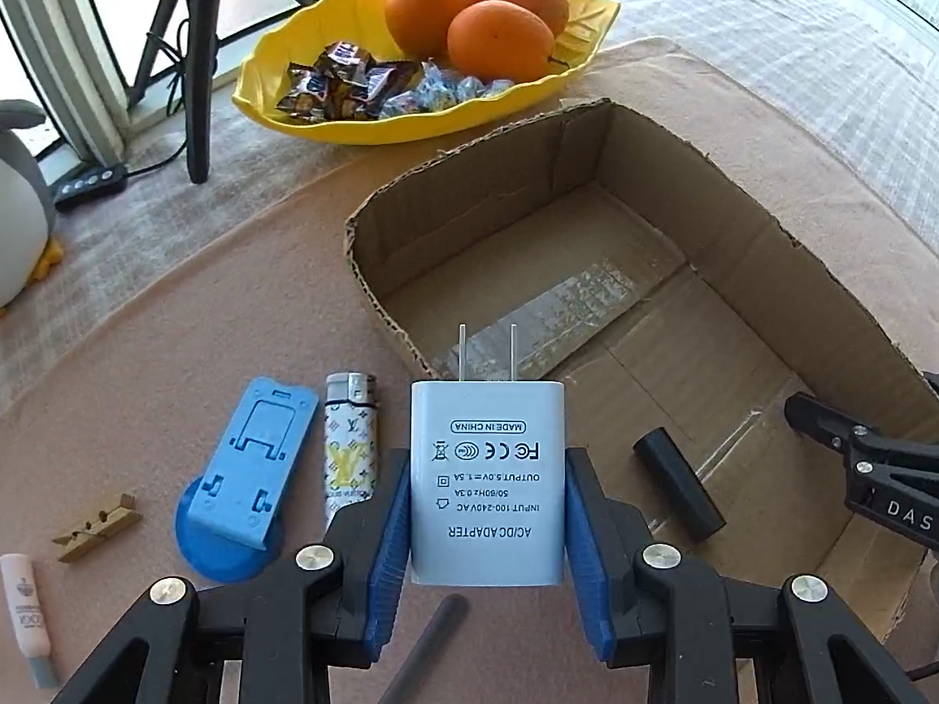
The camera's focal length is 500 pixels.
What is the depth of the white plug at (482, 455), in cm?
10.8
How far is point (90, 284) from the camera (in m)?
0.245
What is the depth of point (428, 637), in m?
0.171
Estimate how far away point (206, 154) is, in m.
0.280
